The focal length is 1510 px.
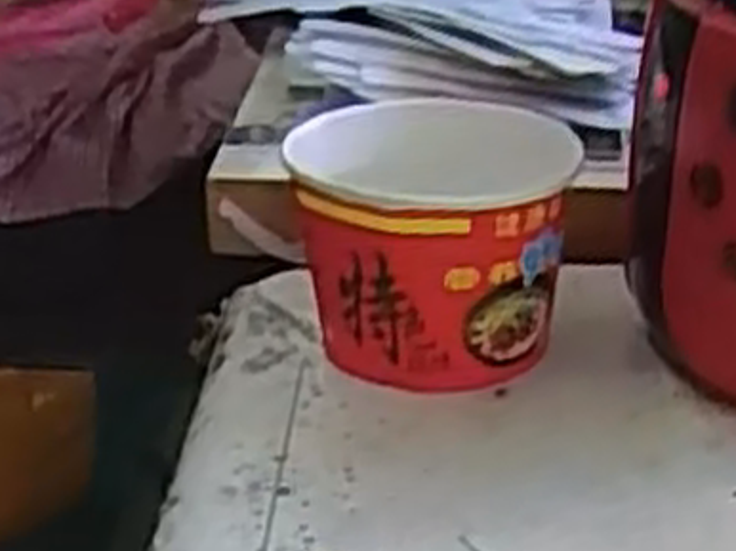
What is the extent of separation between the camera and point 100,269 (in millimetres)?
1117

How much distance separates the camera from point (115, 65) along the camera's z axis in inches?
45.25

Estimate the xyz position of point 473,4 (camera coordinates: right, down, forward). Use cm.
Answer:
(5.9, -14.9, 85.2)

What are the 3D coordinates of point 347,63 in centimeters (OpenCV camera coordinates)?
(-1.0, -10.8, 79.1)

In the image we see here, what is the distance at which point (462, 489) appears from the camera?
0.549 metres

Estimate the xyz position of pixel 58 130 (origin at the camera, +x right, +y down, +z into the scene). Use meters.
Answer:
(-0.219, -0.102, 1.110)

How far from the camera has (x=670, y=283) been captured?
57.5 cm

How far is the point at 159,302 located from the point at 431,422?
56.3 centimetres

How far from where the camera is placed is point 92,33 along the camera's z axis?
110.0 centimetres

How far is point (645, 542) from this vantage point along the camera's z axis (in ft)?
1.671

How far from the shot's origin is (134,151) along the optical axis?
113.2 centimetres

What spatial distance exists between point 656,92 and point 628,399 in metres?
0.122

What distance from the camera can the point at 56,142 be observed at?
1.094 meters

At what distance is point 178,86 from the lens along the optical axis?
3.786ft

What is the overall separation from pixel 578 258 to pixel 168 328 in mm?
495

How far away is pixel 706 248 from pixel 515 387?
0.331 feet

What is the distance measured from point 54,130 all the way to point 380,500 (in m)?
0.642

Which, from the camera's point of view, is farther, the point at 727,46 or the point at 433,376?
the point at 433,376

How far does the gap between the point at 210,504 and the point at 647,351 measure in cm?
20.2
